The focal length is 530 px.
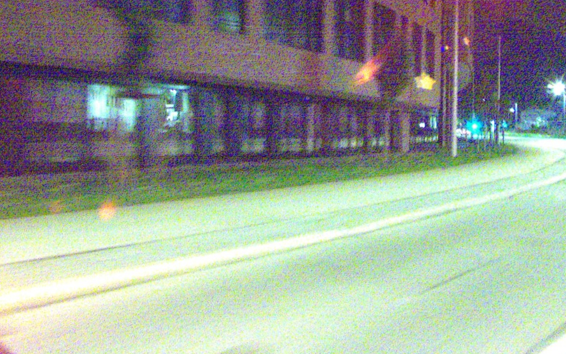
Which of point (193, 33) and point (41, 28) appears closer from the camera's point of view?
point (41, 28)

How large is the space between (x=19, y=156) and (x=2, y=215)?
6096mm

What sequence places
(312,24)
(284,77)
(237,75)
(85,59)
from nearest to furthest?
(85,59)
(237,75)
(284,77)
(312,24)

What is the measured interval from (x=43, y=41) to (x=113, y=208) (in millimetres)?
5336

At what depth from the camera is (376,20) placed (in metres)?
25.0

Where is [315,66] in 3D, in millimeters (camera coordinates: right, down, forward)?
(1229, -4064, 20365)

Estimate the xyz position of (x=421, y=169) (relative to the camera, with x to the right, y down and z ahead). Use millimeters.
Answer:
(4666, -298, 19000)

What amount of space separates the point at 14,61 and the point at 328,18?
12385mm

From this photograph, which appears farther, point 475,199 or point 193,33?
point 193,33

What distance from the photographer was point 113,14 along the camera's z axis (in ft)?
35.6

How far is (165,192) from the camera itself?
35.0 feet

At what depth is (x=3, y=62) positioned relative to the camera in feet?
41.6

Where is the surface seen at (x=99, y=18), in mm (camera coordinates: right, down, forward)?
(-4717, -3913, 12807)

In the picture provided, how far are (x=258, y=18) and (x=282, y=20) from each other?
3782mm

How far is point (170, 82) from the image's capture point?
17047 mm

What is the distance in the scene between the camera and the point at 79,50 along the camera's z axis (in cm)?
1243

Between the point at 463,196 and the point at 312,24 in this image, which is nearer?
the point at 463,196

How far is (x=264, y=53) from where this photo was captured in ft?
58.7

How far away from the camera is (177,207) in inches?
358

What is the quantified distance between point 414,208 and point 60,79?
1002 cm

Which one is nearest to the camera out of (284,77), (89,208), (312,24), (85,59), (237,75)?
(89,208)

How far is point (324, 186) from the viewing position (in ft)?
41.4

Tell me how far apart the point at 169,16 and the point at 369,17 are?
11.7 metres
